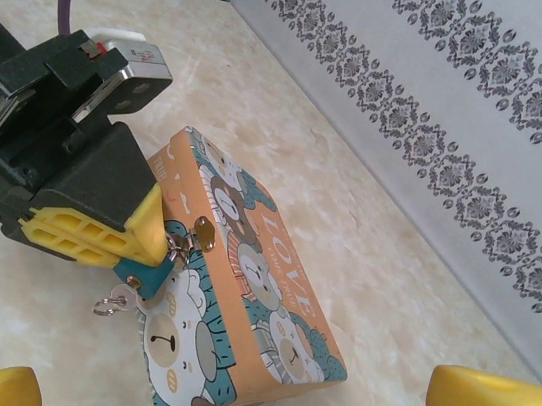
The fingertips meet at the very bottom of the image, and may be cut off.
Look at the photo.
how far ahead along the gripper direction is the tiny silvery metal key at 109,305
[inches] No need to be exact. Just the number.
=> 3
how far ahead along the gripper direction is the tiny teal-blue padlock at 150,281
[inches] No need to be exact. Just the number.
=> 4
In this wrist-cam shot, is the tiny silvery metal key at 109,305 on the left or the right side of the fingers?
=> left
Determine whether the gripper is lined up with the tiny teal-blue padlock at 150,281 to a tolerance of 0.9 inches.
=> No.
